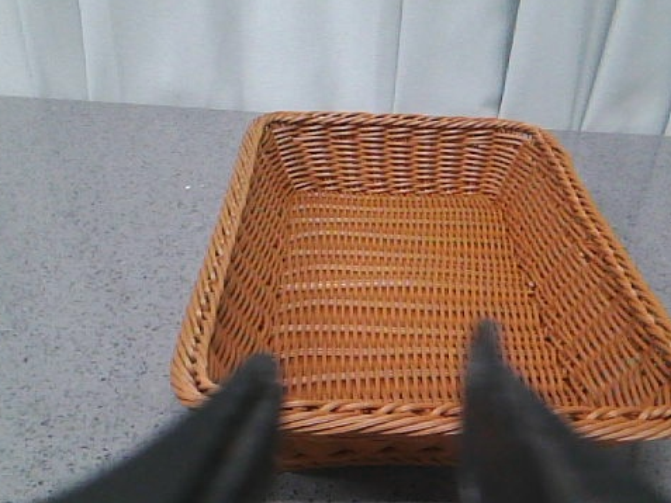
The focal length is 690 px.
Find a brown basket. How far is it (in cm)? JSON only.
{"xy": [373, 233], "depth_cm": 51.8}
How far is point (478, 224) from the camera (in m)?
0.540
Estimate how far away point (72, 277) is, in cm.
45.9
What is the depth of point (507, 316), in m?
0.443
